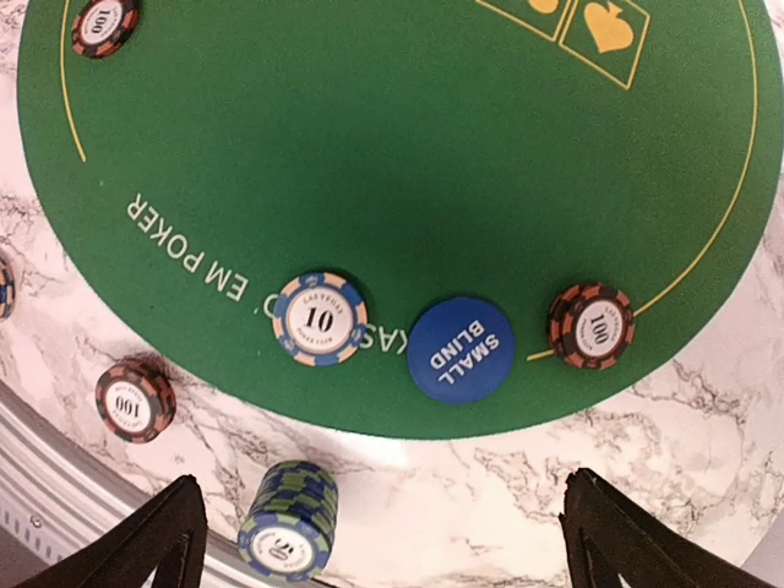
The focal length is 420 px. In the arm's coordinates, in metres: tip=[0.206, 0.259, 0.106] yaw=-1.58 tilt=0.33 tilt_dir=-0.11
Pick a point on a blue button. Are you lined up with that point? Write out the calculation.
Blue button: at (461, 342)
Where the gripper would land: (377, 382)
Offset right in the image ≈ 0.036 m
Offset up in the image ≈ 0.018 m
Image right, in the arm's axes = (cos(yaw), sin(yaw)) = (cos(-1.58), sin(-1.58)) = (-0.009, -1.000)
Image up, in the arm's axes = (-sin(yaw), cos(yaw)) = (1.000, -0.009)
Move = offset right * image right + offset up * image up = 0.036 * (-0.009, -1.000) + 0.018 * (1.000, -0.009) = (0.018, -0.036) m
New position = tip + move = (0.206, 0.259) + (0.018, -0.036) = (0.224, 0.223) m
Length of the move = sqrt(0.018^2 + (-0.036)^2) = 0.040 m
Lined up (within 0.02 m)? 0.040 >= 0.02, so no
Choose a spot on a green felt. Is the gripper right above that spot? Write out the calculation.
Green felt: at (420, 150)
Where the gripper would land: (377, 382)
Offset right in the image ≈ 0.019 m
Offset up in the image ≈ 0.101 m
Image right, in the arm's axes = (cos(yaw), sin(yaw)) = (cos(-1.58), sin(-1.58)) = (-0.009, -1.000)
Image up, in the arm's axes = (-sin(yaw), cos(yaw)) = (1.000, -0.009)
Move = offset right * image right + offset up * image up = 0.019 * (-0.009, -1.000) + 0.101 * (1.000, -0.009) = (0.101, -0.020) m
New position = tip + move = (0.206, 0.259) + (0.101, -0.020) = (0.307, 0.239) m
Length of the move = sqrt(0.101^2 + (-0.020)^2) = 0.103 m
Lined up (within 0.02 m)? 0.103 >= 0.02, so no
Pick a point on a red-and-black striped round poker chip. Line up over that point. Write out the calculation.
Red-and-black striped round poker chip: at (104, 25)
Where the gripper would land: (377, 382)
Offset right in the image ≈ -0.137 m
Offset up in the image ≈ 0.179 m
Image right, in the arm's axes = (cos(yaw), sin(yaw)) = (cos(-1.58), sin(-1.58)) = (-0.009, -1.000)
Image up, in the arm's axes = (-sin(yaw), cos(yaw)) = (1.000, -0.009)
Move = offset right * image right + offset up * image up = -0.137 * (-0.009, -1.000) + 0.179 * (1.000, -0.009) = (0.180, 0.135) m
New position = tip + move = (0.206, 0.259) + (0.180, 0.135) = (0.386, 0.394) m
Length of the move = sqrt(0.180^2 + 0.135^2) = 0.225 m
Lined up already (within 0.02 m)? 0.225 >= 0.02, so no
